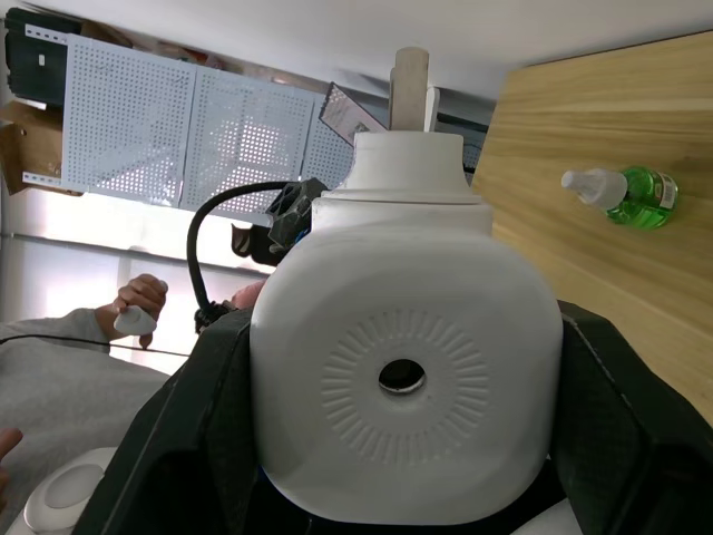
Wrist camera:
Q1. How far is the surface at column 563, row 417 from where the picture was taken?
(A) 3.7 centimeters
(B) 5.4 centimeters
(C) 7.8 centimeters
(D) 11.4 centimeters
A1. C

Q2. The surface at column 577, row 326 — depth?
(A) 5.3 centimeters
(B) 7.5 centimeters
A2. B

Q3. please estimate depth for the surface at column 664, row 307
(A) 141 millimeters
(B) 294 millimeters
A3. B

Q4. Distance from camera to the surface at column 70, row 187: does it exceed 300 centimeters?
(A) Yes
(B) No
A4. B

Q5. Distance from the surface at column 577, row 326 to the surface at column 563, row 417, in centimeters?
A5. 1.7 centimeters

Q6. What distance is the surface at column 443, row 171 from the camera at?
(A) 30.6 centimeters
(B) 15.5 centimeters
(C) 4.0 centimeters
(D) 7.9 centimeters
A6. D

